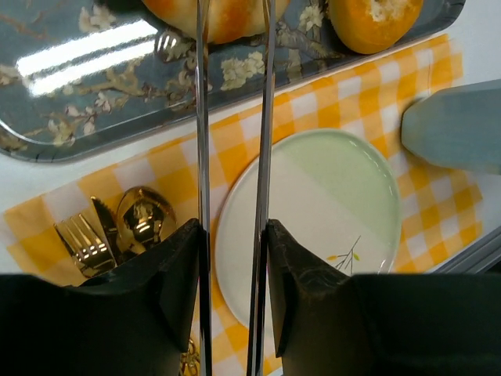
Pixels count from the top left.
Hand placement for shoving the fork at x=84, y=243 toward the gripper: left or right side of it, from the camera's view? left
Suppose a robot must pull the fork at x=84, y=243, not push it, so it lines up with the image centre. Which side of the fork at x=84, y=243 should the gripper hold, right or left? right
